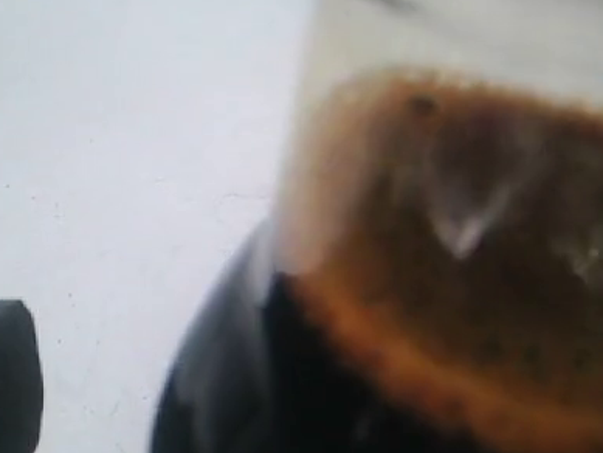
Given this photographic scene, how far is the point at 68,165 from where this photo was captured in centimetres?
35.6

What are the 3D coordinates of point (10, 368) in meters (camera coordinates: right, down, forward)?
(-0.041, 0.020, 0.112)

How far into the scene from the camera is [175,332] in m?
0.289

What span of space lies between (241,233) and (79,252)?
0.066m

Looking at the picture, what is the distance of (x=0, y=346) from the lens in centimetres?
10.8

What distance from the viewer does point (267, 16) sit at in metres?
0.460

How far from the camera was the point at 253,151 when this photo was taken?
36.8 cm

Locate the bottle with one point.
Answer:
[526, 278]

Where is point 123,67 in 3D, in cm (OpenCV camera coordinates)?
(-9.8, -8.8, 41.8)

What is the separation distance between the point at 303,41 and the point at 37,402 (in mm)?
351

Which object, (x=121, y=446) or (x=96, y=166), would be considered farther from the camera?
(x=96, y=166)

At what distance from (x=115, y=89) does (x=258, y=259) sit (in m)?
0.147

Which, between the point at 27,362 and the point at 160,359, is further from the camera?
the point at 160,359

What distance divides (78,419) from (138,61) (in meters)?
0.223

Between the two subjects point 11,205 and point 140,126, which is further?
point 140,126

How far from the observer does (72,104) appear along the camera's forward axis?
390 mm

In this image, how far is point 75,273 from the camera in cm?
30.9

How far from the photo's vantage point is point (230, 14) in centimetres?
46.1
